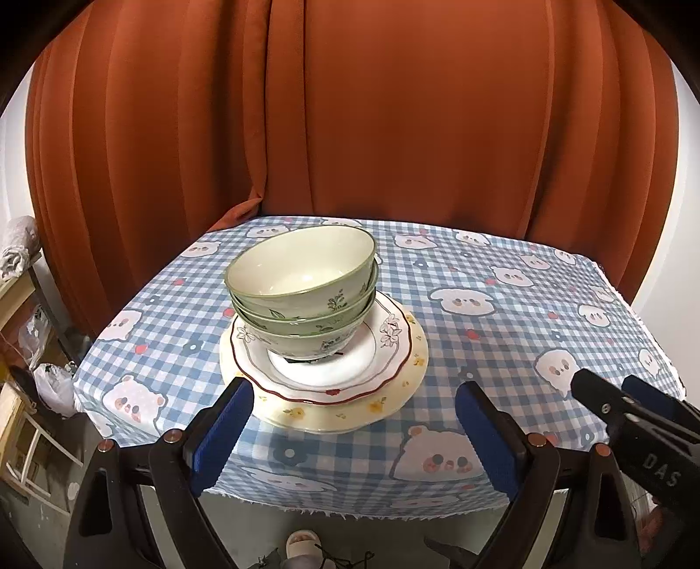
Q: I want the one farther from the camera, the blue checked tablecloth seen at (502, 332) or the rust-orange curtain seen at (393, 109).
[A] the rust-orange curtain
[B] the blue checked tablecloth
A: [A]
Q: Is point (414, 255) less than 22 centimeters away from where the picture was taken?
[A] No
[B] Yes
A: [A]
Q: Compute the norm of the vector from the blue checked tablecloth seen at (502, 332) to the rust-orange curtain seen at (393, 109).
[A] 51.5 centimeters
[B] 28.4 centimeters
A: [A]
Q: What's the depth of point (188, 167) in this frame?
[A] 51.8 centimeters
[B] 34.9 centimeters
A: [A]
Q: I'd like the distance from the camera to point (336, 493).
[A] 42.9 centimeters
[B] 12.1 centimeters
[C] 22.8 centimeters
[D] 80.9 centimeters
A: [C]
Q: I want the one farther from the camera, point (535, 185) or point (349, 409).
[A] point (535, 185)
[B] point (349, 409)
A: [A]
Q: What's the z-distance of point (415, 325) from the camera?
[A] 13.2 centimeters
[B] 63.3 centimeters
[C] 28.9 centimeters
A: [C]
